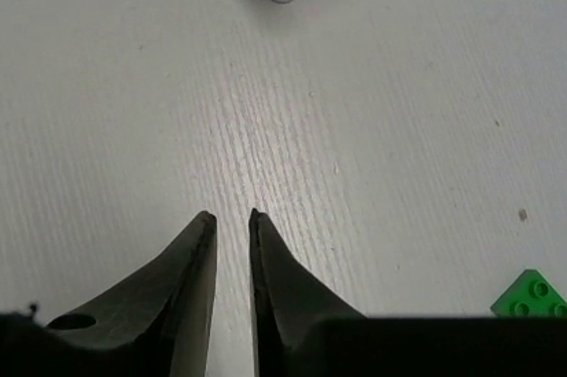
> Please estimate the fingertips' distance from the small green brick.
around 21.8 cm
